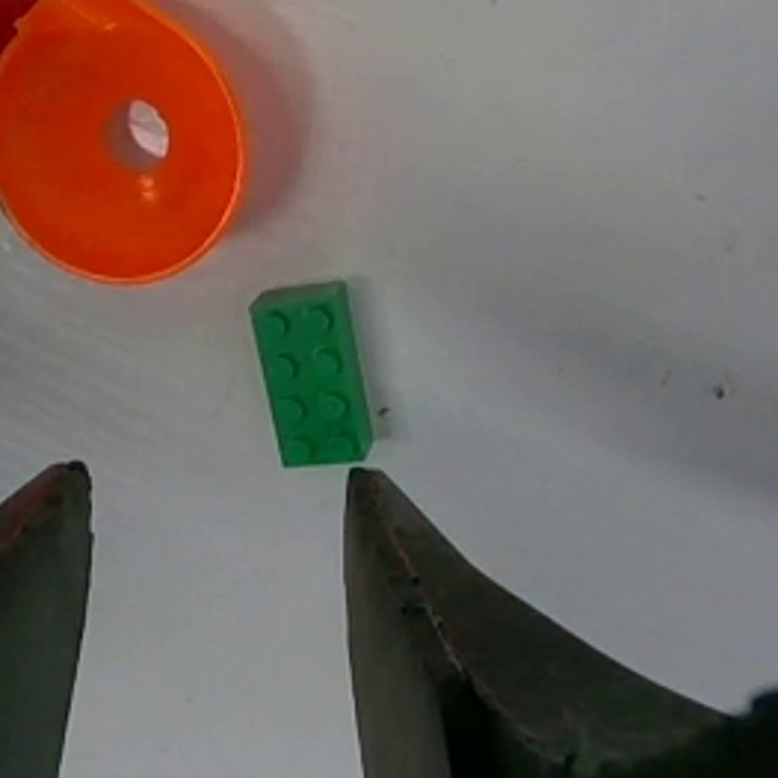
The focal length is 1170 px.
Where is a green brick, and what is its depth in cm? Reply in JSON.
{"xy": [306, 332], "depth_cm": 20.7}
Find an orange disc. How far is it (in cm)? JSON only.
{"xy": [107, 208], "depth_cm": 20.5}
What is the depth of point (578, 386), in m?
0.205
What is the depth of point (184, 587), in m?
0.242
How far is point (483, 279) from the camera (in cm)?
20.3
